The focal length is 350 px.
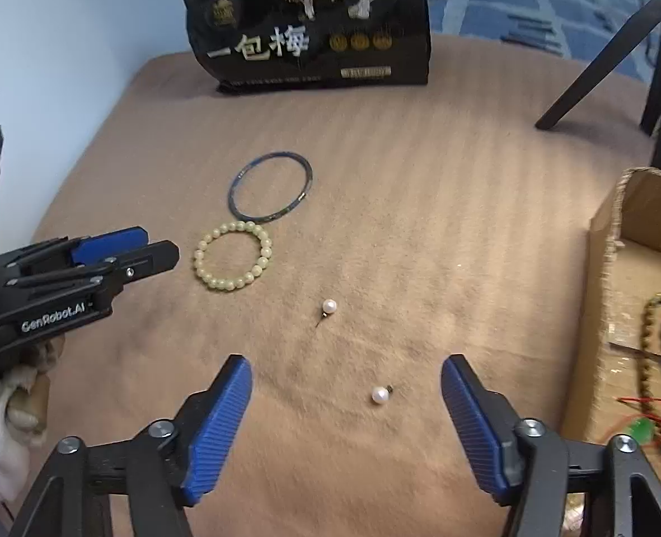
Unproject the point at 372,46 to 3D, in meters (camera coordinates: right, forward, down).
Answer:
(0.034, 0.254, -0.194)

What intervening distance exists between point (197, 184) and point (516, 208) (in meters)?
0.26

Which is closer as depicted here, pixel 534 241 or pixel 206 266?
pixel 534 241

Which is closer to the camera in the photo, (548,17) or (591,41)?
(591,41)

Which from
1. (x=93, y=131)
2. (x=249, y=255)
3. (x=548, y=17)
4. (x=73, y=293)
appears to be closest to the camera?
(x=73, y=293)

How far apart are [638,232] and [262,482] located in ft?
0.94

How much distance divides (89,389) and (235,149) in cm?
25.3

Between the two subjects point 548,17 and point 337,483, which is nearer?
point 337,483

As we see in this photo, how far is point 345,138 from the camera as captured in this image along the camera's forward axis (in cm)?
27.1

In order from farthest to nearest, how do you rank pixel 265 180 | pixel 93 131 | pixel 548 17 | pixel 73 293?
1. pixel 93 131
2. pixel 548 17
3. pixel 265 180
4. pixel 73 293

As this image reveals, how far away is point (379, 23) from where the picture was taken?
236 millimetres

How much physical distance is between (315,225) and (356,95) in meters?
0.15

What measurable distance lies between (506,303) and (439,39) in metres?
0.31

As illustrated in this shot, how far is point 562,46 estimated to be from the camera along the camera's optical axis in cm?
29.4

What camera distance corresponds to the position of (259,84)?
1.067ft

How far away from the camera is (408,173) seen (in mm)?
240

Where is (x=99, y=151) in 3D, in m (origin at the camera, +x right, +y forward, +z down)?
(-0.325, 0.383, -0.163)

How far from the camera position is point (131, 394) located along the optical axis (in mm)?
217

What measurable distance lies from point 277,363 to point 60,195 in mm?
419

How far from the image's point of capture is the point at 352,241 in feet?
0.74

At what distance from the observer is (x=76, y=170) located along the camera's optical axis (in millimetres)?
383

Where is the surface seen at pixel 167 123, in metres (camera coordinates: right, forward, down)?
(-0.197, 0.355, -0.173)

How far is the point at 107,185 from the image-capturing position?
1.105ft
